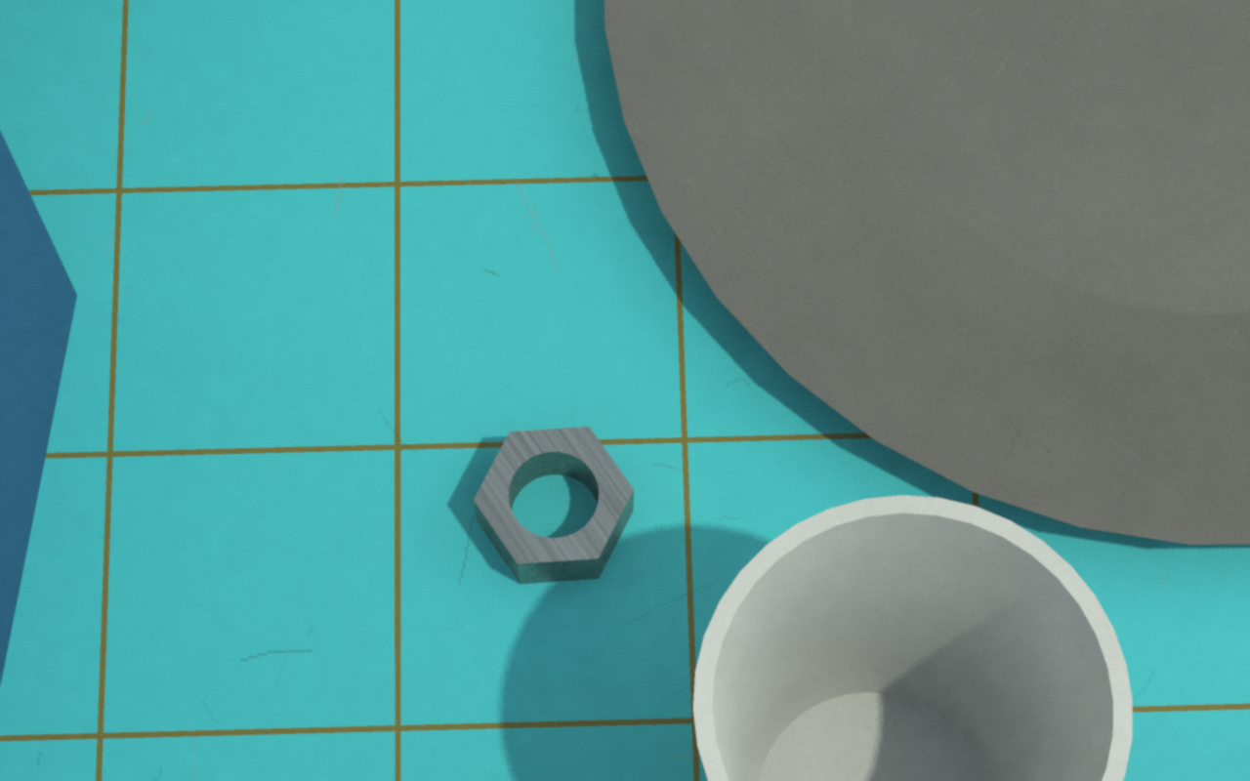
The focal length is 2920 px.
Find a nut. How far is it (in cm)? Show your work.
Location: (538, 462)
Edges: (475, 510), (633, 499)
Size in pixels = sqrt((633 - 475)^2 + (510 - 499)^2) = 158 px
True size: about 2.9 cm
Depth = focal length * true size / size in pixels = 2920 * 2.9 / 158 = 53.6 cm
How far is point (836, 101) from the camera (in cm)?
57.4
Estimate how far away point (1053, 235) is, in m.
0.567
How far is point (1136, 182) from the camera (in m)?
0.571
